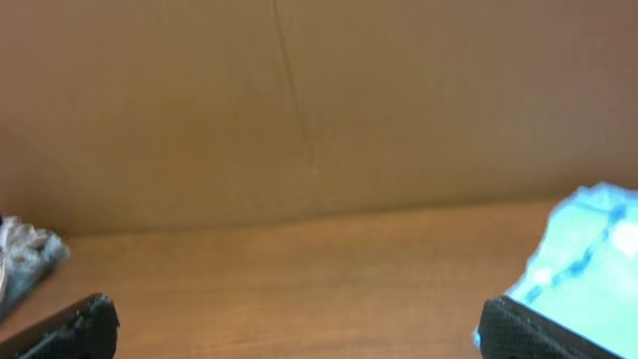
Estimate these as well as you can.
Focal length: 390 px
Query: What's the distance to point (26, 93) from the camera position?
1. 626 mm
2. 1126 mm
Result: 1
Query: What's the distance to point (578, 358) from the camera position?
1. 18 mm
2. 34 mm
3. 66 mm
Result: 3
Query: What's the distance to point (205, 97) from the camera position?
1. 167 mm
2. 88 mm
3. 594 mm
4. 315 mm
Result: 3
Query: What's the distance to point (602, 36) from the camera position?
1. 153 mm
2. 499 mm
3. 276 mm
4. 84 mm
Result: 2
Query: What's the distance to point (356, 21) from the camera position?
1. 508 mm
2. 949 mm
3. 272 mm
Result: 1
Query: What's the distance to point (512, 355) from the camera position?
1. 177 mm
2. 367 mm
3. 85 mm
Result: 3
